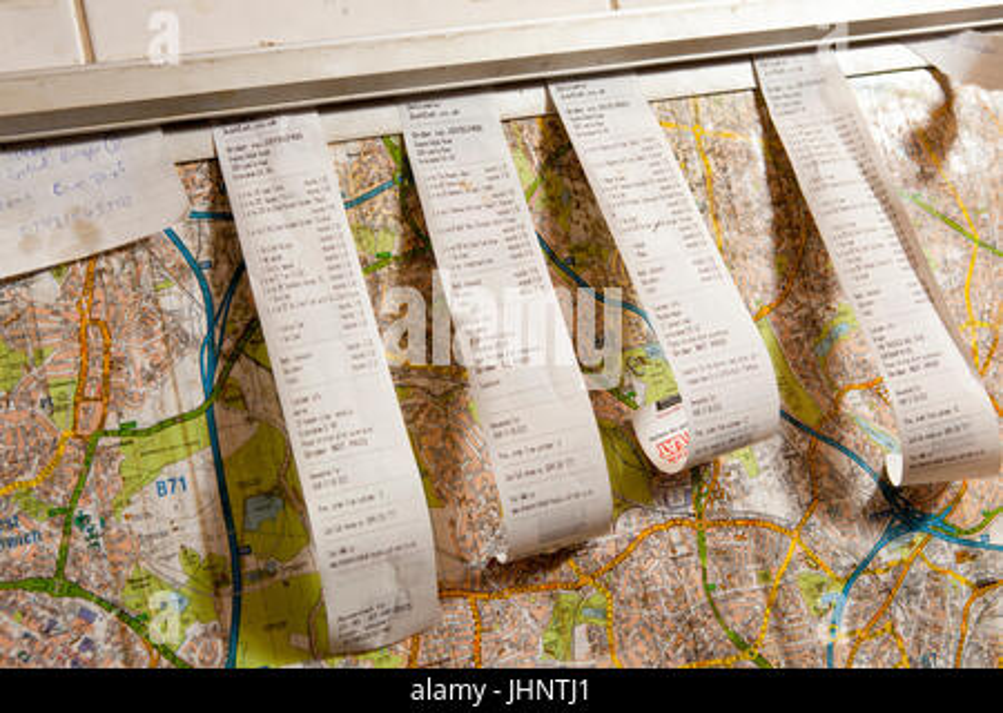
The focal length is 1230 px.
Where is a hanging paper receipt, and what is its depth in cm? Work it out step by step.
Position in the image: (330, 382)
Edges: (268, 119), (397, 640)
Apparent span = √((397 − 268)² + (640 − 119)²) = 537 px
Physical span ≈ 29.0 cm
Distance from the camera = focal length × physical span ÷ apparent span = 1230 × 29.0 ÷ 537 = 66.4 cm
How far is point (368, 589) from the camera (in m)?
0.649
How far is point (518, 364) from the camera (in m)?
0.685
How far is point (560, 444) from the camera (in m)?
0.676
